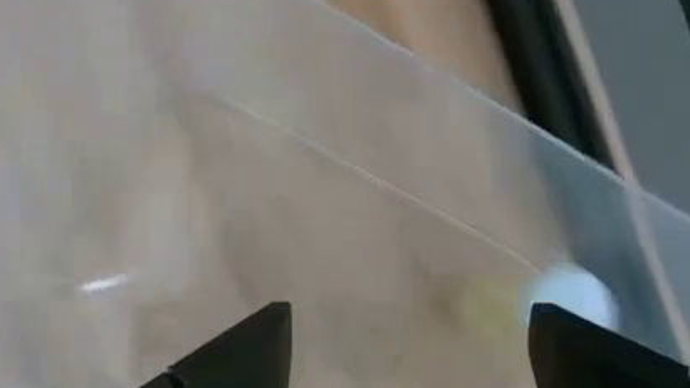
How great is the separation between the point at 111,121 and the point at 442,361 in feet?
0.50

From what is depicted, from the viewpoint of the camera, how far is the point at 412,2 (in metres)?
0.23

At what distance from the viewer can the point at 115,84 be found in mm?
205

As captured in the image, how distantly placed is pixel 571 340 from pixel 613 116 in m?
0.18

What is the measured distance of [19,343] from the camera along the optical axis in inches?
7.25

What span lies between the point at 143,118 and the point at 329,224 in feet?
0.26

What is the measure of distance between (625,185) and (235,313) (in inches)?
6.91

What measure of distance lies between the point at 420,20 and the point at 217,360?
18.8 centimetres

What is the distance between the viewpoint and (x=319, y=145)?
0.21 metres

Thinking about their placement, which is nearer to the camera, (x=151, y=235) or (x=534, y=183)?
(x=151, y=235)

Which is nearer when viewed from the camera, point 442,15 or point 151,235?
point 151,235

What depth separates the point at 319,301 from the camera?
0.20 metres

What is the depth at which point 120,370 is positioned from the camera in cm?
18.9

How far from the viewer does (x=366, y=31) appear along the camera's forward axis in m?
0.23

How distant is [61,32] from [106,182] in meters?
0.06

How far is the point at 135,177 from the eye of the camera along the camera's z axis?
7.90 inches

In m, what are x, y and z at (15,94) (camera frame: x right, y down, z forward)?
(-0.116, -0.035, 0.199)

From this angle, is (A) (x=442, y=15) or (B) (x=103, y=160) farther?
(A) (x=442, y=15)

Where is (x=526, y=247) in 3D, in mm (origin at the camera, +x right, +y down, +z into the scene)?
(76, 22, 222)

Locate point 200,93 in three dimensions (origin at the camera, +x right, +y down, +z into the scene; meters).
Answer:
(-0.054, -0.038, 0.210)

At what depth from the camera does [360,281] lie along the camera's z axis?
0.21 metres
